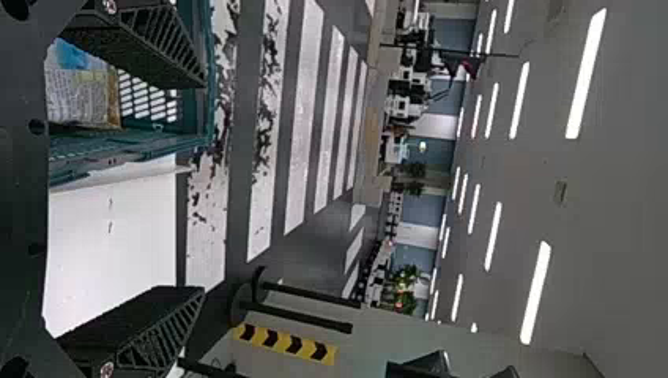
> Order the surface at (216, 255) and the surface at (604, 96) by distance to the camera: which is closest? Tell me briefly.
The nearer one is the surface at (216, 255).
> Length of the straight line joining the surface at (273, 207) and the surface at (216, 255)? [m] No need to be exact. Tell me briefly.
Best guess: 0.9 metres.
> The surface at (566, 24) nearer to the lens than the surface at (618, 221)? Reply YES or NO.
NO.
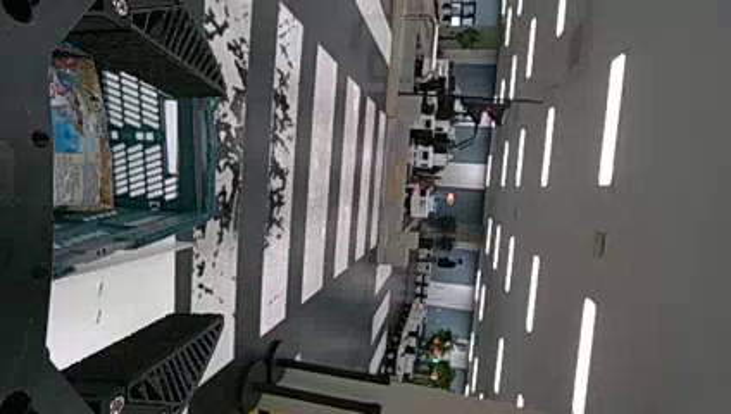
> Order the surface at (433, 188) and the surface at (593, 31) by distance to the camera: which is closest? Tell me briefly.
The nearer one is the surface at (593, 31).
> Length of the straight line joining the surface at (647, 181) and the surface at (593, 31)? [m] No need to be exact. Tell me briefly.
Best guess: 2.4 metres.
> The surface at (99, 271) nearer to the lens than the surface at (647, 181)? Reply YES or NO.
YES.
